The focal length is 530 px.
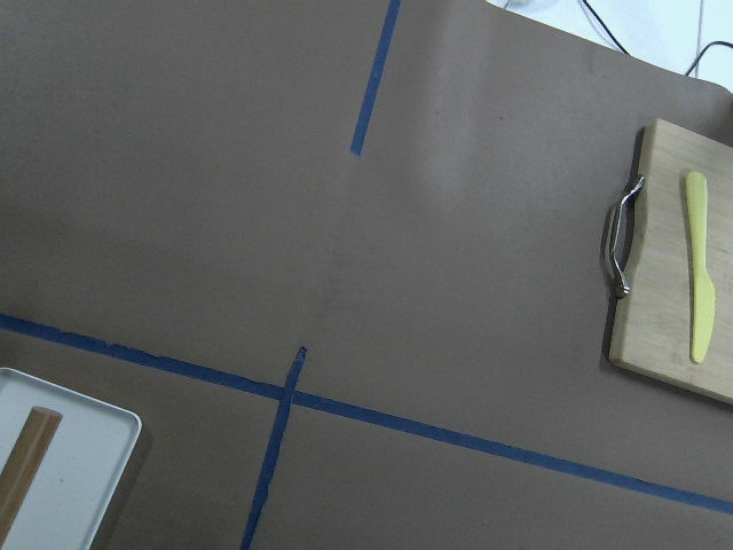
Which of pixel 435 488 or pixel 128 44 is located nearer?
pixel 435 488

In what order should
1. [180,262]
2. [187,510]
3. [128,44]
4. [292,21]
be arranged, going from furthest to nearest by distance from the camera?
[292,21], [128,44], [180,262], [187,510]

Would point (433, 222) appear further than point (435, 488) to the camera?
Yes

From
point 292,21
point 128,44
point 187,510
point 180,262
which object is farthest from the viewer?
point 292,21

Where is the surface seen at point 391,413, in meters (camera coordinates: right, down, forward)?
(0.019, 0.104, 0.412)

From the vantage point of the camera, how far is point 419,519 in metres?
0.399

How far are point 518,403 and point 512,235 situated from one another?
143mm

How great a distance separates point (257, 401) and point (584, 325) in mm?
281

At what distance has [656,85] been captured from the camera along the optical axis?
0.530 metres

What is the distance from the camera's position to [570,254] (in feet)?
1.545

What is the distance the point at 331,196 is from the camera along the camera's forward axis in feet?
1.443

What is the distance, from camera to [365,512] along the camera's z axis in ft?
1.288

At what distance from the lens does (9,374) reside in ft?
1.202

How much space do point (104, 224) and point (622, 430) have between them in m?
0.446

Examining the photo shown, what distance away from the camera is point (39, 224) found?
1.286 feet

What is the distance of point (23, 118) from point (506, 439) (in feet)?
1.479

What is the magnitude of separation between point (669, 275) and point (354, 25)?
0.357 m

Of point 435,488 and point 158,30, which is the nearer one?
point 435,488

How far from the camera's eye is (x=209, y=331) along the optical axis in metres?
0.399

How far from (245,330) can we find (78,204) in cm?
15.7

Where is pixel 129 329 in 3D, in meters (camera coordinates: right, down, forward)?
(-0.173, 0.037, 0.388)

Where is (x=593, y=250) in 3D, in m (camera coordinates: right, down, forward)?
(0.203, -0.025, 0.477)

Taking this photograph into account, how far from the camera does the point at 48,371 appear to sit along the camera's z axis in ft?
1.222
